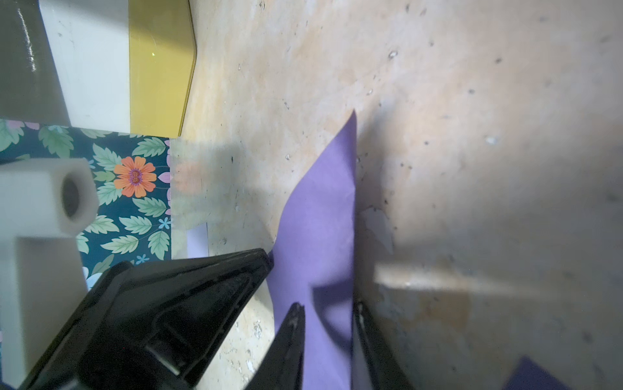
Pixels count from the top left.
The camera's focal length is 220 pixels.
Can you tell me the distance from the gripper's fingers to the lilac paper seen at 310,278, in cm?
2.0 cm
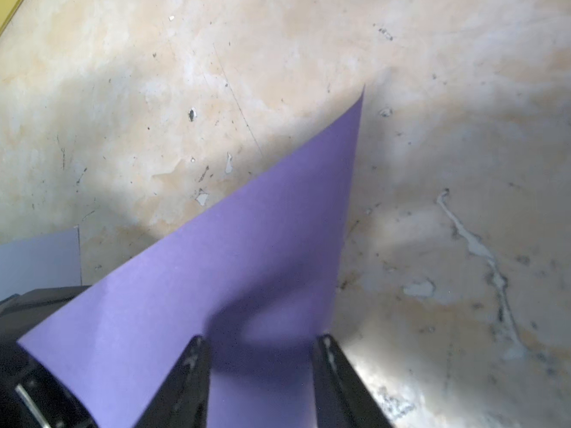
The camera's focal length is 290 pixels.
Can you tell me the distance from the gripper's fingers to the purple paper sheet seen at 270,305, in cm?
1.5 cm
